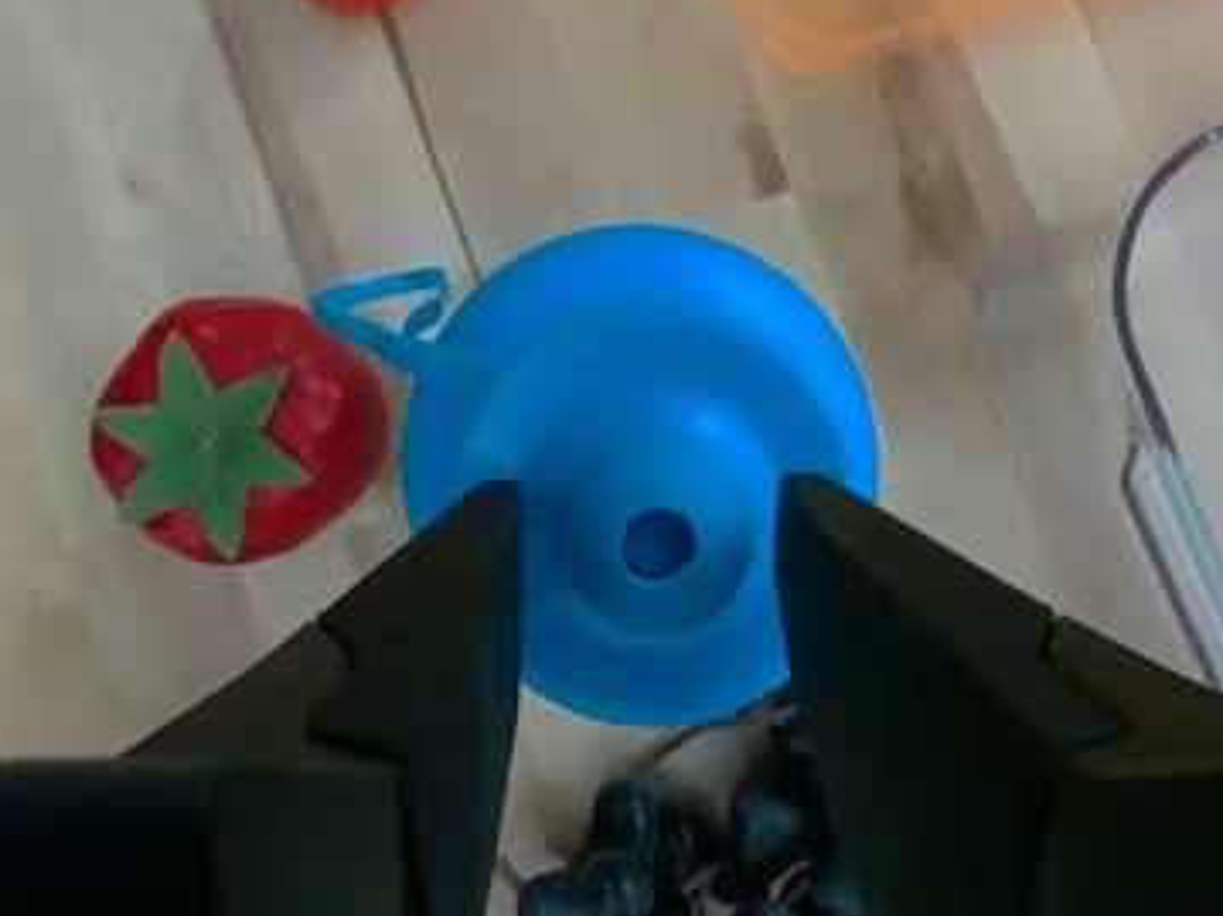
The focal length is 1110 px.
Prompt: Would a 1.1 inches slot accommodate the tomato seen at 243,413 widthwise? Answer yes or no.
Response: no

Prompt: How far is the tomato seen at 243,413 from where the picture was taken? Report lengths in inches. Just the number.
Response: 9.4

